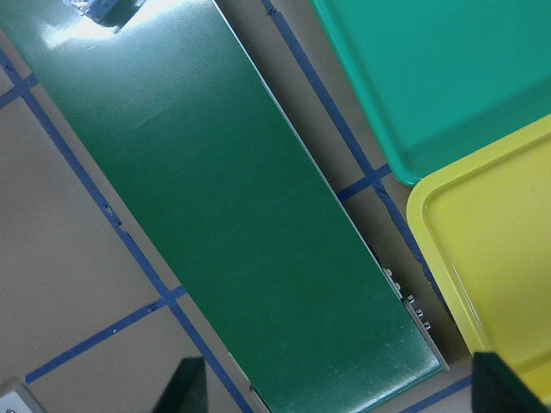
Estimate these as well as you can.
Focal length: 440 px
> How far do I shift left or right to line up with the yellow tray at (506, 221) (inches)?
right: 7.2 inches
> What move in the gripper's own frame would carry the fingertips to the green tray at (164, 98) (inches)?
left: 4.8 inches, up: 4.8 inches and forward: 7.7 inches
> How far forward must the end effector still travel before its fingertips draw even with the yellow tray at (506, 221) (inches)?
about 10.6 inches
